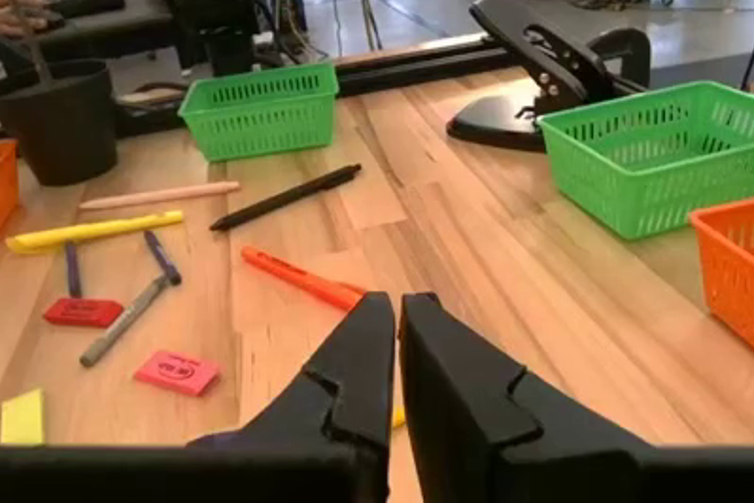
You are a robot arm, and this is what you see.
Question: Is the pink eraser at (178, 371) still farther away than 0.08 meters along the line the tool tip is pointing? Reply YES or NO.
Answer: YES

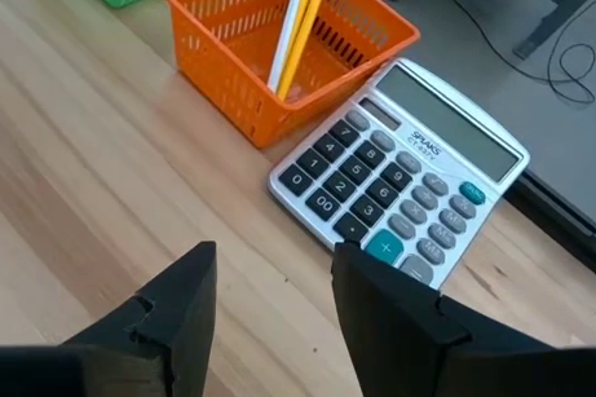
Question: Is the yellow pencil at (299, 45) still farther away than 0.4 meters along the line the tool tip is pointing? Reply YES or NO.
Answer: NO

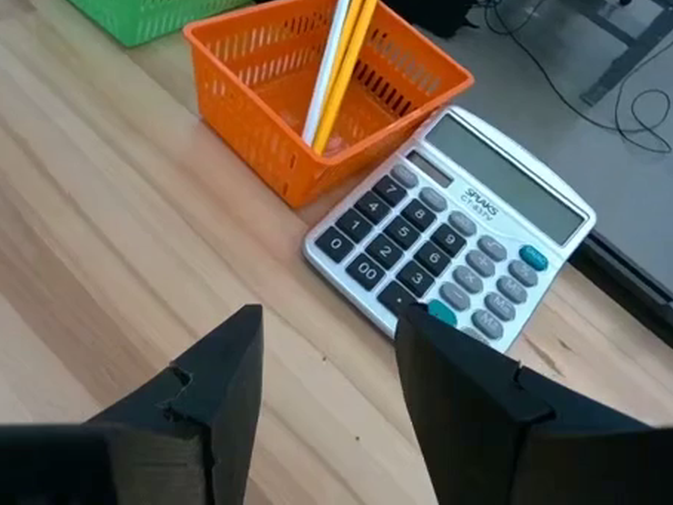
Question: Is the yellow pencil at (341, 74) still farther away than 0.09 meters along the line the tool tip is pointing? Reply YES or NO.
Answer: YES

